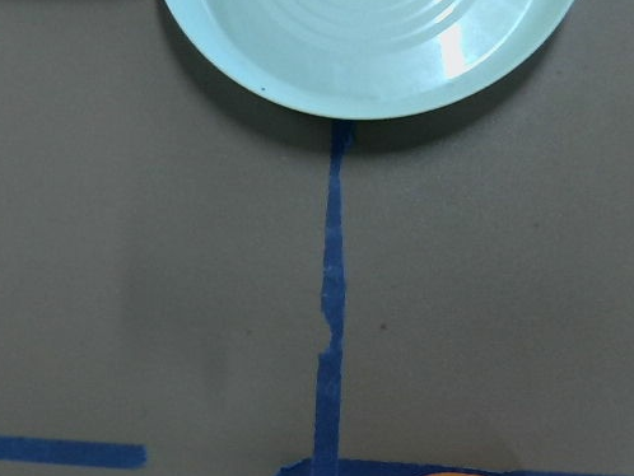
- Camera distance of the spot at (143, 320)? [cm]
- 25.0 centimetres.
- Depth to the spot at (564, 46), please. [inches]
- 10.0 inches.
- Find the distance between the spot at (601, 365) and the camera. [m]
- 0.231 metres.
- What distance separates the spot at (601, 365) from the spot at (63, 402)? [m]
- 0.221 metres.
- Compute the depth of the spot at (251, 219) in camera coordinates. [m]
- 0.253 metres.
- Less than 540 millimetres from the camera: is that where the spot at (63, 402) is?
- Yes.
